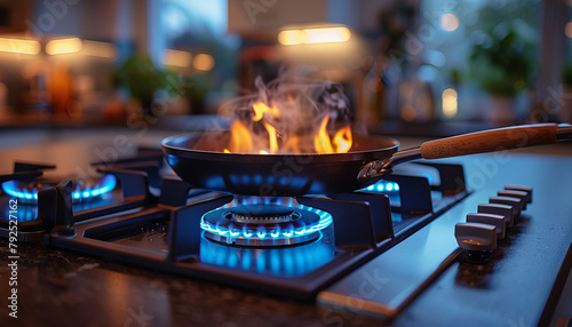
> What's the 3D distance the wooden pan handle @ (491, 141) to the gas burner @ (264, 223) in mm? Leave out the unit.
210
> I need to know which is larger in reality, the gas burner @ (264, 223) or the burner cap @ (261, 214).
gas burner
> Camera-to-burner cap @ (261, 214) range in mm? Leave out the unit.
693
